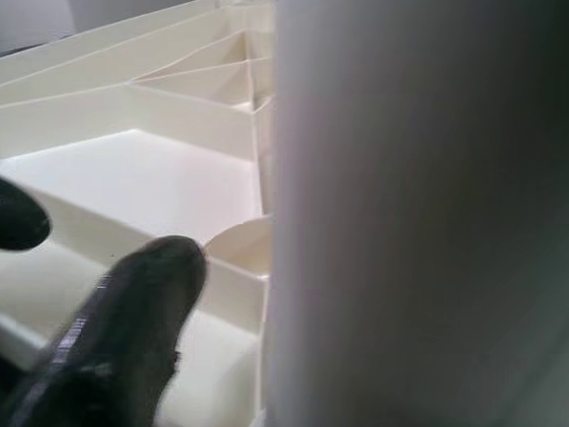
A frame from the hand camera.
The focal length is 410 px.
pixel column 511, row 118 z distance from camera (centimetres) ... 4.4
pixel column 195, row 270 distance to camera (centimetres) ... 8.7
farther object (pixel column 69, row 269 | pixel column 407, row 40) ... pixel column 69, row 269
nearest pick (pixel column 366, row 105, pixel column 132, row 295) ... pixel column 366, row 105
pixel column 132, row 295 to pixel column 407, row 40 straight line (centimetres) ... 5.7
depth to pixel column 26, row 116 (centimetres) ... 21.7
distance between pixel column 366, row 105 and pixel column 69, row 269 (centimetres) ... 14.8
